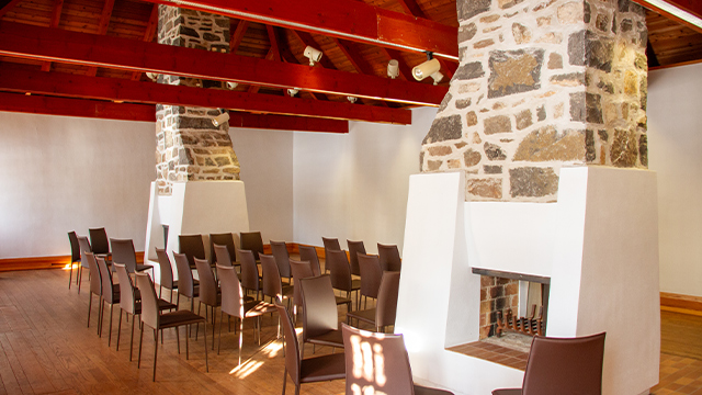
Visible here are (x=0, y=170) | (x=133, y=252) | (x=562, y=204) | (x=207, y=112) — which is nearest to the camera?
(x=562, y=204)

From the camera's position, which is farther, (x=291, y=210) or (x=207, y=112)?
(x=291, y=210)

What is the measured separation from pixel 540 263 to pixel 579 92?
3.54 feet

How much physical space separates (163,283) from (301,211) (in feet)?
24.3

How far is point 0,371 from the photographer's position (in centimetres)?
456

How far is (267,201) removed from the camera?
1306cm

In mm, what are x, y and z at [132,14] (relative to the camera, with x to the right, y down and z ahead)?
(-4003, -3340, 9461)

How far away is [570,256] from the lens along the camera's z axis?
9.98 feet

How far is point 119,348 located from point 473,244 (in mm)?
3793

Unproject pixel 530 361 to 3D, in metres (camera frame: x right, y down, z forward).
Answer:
(0.89, 0.82, 2.57)

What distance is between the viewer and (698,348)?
5156 mm

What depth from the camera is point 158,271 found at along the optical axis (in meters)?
8.27

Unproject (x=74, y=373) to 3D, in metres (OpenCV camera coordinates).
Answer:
(-2.41, 1.53, 4.50)

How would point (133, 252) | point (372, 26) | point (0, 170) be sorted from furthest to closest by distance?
1. point (0, 170)
2. point (133, 252)
3. point (372, 26)

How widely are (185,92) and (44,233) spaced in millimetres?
5487

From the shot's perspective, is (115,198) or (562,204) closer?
(562,204)

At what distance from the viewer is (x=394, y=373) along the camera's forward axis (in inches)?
105

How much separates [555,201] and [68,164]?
1046 centimetres

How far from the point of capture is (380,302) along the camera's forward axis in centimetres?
430

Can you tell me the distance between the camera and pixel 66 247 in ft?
35.4

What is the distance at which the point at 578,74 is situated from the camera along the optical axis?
313 centimetres

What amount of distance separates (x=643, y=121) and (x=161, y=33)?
772cm

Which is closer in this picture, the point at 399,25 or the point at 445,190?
the point at 445,190
